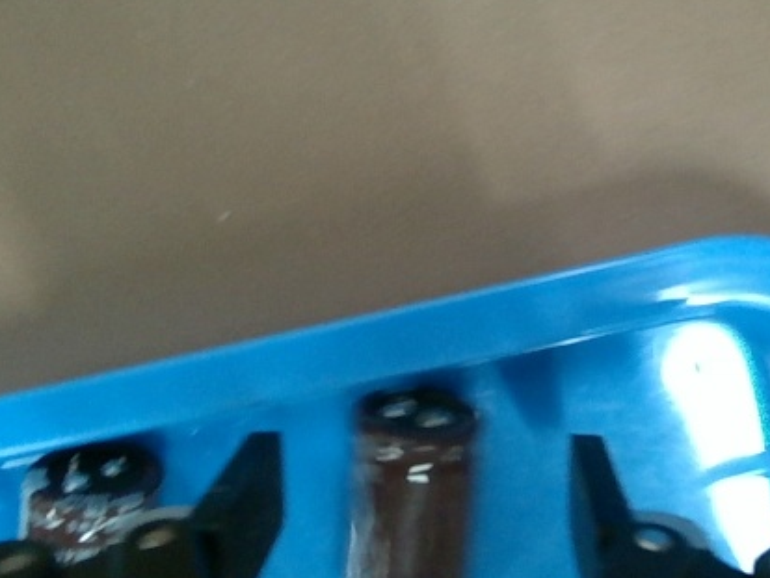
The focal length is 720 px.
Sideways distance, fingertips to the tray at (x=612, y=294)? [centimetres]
Around 3.8 centimetres right.

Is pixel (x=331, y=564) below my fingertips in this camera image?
Yes.

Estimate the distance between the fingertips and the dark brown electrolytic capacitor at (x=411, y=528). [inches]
It measures 0.4 inches.

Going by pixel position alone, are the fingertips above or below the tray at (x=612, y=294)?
The fingertips appear below the tray at (x=612, y=294) in the photo.

